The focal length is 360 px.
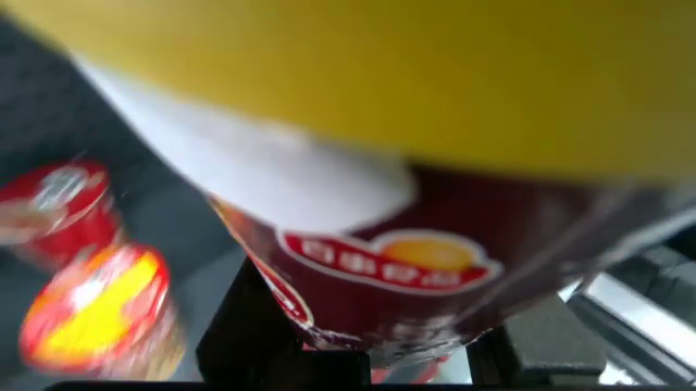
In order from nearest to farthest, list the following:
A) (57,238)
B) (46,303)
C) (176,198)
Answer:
(46,303)
(57,238)
(176,198)

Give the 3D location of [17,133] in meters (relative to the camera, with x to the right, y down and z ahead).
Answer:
(-0.311, -0.065, 0.333)

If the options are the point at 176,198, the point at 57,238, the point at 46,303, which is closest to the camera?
the point at 46,303

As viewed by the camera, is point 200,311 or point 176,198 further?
point 176,198

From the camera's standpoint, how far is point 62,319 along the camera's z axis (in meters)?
0.229

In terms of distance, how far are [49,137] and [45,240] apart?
120 mm

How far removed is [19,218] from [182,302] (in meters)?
0.151

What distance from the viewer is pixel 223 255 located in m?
0.393

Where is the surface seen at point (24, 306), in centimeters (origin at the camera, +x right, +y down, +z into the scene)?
(-31.2, 10.2, 34.2)

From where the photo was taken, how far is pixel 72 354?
8.69 inches

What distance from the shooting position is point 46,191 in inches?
12.22

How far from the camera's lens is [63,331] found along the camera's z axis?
22.6 cm

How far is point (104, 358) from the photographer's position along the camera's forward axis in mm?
222

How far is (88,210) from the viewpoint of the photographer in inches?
12.28

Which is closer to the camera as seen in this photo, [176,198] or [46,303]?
[46,303]

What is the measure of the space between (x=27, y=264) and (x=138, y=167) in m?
0.148

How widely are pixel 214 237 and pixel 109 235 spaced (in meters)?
0.103

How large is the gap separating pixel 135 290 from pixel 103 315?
23 mm

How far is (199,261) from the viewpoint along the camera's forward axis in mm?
385

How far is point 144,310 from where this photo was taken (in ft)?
0.795

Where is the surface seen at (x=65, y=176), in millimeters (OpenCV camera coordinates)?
(-256, -23, 321)

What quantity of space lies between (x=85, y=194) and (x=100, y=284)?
0.111 meters
